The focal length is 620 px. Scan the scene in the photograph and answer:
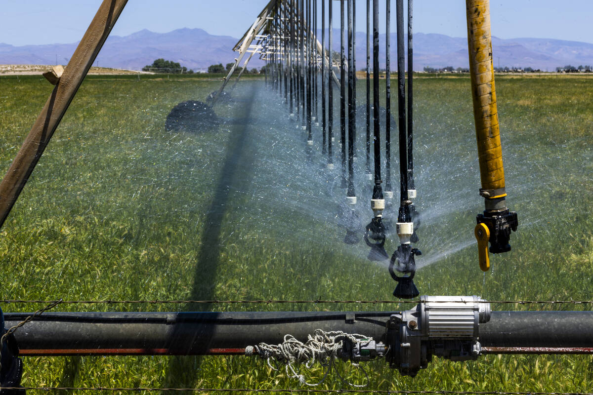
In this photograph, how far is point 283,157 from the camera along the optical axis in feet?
41.3

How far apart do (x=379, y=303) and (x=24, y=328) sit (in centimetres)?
304

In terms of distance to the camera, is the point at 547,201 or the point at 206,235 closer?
the point at 206,235

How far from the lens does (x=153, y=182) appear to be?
9844mm

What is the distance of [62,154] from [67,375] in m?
8.43

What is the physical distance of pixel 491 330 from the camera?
3229mm

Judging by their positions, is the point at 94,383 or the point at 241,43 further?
the point at 241,43

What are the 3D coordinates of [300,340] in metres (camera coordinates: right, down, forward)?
(0.02, 0.76, 3.28)

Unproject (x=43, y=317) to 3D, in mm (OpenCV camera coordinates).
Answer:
(-1359, 643, 3305)

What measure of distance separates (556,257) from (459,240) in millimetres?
1078

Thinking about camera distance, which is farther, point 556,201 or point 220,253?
point 556,201

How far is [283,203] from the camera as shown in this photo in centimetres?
882

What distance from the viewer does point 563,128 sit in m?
16.4

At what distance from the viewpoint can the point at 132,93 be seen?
2839cm

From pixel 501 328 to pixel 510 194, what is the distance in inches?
249

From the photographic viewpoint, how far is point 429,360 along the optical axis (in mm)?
3150

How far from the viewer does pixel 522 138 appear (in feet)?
48.8

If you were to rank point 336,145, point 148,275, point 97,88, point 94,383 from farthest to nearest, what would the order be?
point 97,88 > point 336,145 > point 148,275 > point 94,383

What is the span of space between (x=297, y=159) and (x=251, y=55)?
11.1m

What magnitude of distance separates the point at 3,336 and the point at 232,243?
4185mm

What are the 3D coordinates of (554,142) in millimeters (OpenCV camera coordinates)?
(5835, -1245, 13922)

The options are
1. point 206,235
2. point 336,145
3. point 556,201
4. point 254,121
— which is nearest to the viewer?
point 206,235

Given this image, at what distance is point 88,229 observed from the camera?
24.8 feet
